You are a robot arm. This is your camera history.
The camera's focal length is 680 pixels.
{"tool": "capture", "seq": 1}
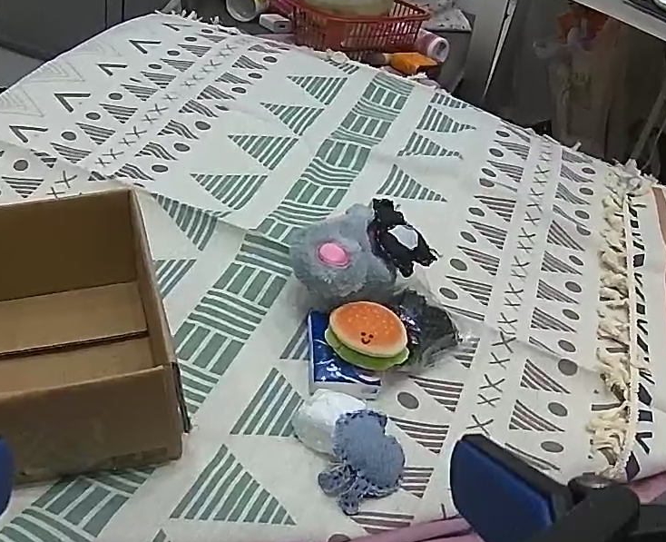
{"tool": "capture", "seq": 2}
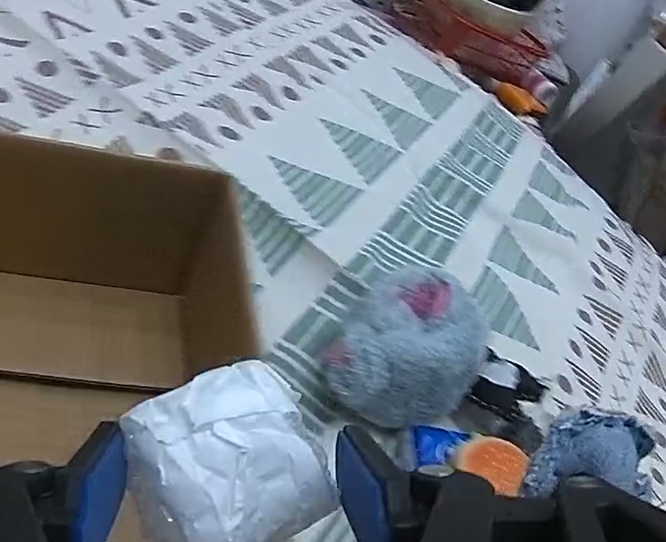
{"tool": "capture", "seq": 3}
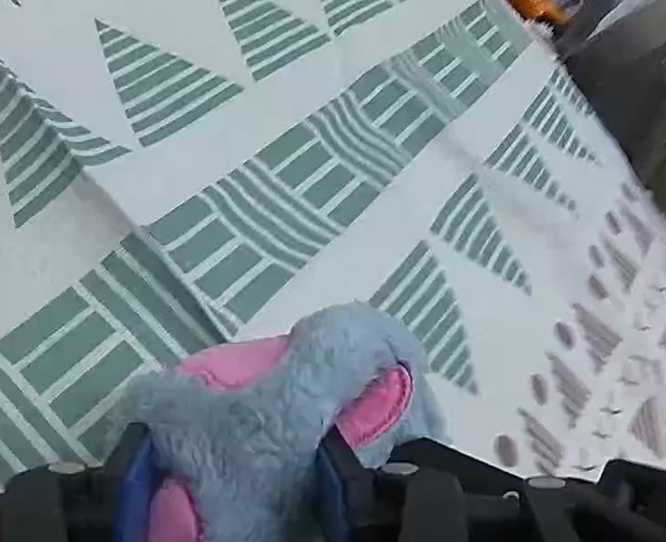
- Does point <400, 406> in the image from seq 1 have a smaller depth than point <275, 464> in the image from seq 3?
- No
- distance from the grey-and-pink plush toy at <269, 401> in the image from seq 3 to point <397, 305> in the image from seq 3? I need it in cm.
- 17.4 centimeters
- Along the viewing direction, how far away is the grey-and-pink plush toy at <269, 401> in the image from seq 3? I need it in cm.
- 13.3 centimeters
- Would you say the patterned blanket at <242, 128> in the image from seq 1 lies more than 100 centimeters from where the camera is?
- No
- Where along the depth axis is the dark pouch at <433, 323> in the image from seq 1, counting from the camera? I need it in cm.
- 53.3 centimeters
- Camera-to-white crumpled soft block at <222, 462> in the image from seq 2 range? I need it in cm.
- 12.9 centimeters
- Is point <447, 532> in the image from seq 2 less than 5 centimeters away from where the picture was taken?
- No
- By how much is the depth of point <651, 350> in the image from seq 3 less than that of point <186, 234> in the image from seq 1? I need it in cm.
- 17.5 centimeters
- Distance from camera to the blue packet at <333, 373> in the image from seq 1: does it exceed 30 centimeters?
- Yes
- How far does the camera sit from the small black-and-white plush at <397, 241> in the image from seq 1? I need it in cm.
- 54.1 centimeters
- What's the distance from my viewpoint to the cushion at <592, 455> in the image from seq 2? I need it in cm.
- 17.5 centimeters
